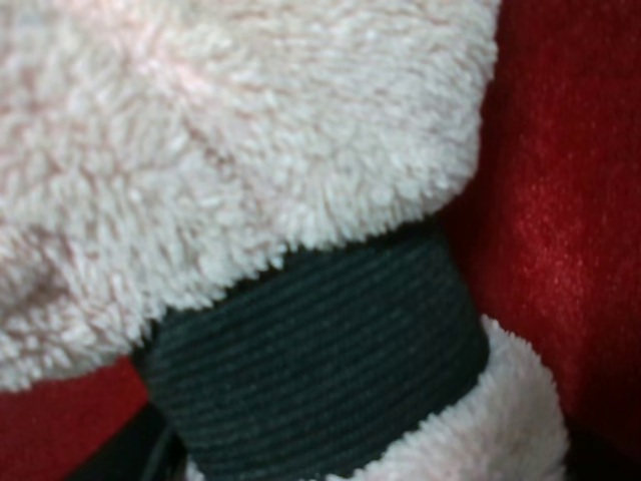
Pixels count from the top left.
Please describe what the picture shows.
The picture shows a close view of pale, fluffy fabric with a dark, ribbed band around part of it, resting on a red surface.

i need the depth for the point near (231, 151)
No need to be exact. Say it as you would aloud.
seven centimetres

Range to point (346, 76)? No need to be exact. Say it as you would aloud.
seven centimetres

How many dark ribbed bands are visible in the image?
One band.

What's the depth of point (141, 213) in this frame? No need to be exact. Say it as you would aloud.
seven centimetres

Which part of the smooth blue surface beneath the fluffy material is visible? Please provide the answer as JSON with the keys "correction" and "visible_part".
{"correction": "The surface beneath the fluffy material is red, not blue.", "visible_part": "It is visible along the right side and at the lower left."}

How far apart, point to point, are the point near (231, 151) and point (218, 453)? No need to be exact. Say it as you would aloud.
four centimetres

